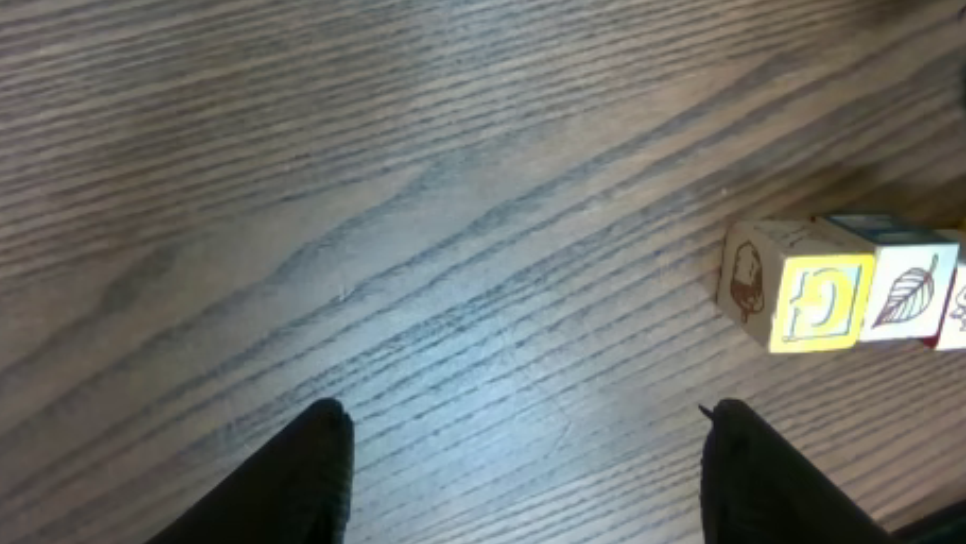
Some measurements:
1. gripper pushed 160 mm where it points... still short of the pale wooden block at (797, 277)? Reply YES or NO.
NO
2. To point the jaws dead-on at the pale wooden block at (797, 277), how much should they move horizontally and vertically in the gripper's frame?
right: 77 mm, then down: 32 mm
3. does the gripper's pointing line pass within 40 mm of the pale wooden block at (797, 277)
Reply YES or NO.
NO
